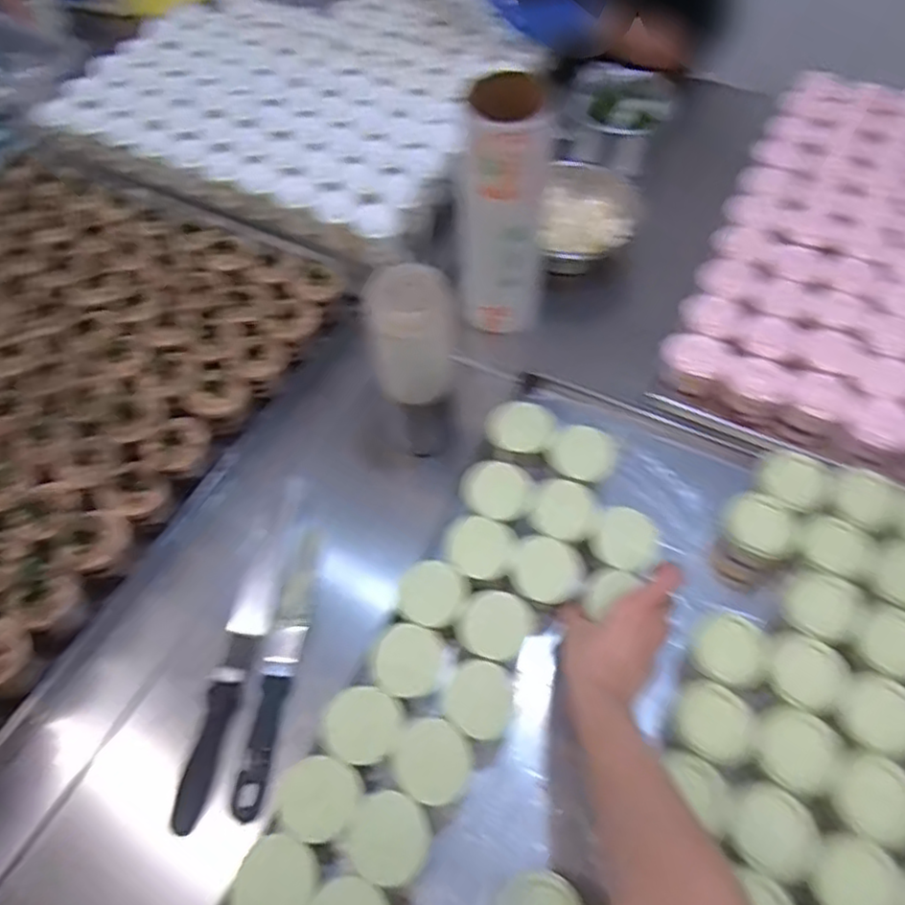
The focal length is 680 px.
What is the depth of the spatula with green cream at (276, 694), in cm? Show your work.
Endpoints: (315, 531), (236, 819)
Actual size ≈ 26.8 cm
Apparent size = √((315 − 236)² + (819 − 531)²) = 299 px
Distance from the camera = focal length × actual size / apparent size = 680 × 26.8 / 299 = 60.9 cm
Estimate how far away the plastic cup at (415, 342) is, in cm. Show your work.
Endpoints: (409, 262), (409, 405)
Actual size ≈ 13.1 cm
Apparent size = 405 − 262 = 143 px
Distance from the camera = focal length × actual size / apparent size = 680 × 13.1 / 143 = 62.3 cm
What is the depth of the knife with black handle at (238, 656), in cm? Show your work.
Endpoints: (301, 478), (173, 834)
Actual size ≈ 34.3 cm
Apparent size = √((301 − 173)² + (834 − 478)²) = 378 px
Distance from the camera = focal length × actual size / apparent size = 680 × 34.3 / 378 = 61.7 cm
